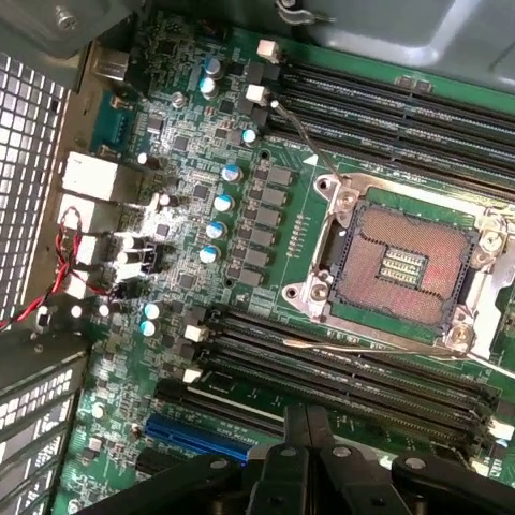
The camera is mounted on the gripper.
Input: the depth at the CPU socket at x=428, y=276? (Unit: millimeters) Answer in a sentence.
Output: Measured from the camera, the CPU socket at x=428, y=276 is 203 millimeters away.
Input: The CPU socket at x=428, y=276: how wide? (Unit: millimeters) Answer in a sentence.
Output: The physical width of the CPU socket at x=428, y=276 comes out to 85 millimeters.
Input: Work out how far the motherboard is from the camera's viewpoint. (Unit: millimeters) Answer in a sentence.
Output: The camera sees the motherboard at a depth of 205 millimeters.
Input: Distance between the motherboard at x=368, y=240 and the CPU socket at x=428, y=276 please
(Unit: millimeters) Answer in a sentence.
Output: The distance of the motherboard at x=368, y=240 from the CPU socket at x=428, y=276 is about 33 millimeters.
